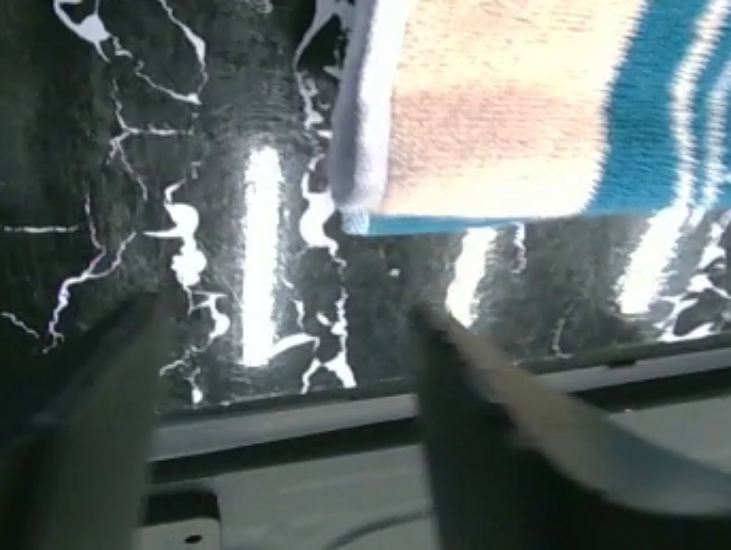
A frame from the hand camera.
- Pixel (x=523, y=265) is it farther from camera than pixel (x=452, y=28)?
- yes
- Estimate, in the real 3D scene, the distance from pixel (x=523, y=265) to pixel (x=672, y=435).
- The Euclidean distance from pixel (x=523, y=265) to pixel (x=672, y=435) measures 5.9 inches.
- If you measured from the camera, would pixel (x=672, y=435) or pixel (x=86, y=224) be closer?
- For pixel (x=672, y=435) versus pixel (x=86, y=224), closer to the camera is pixel (x=86, y=224).
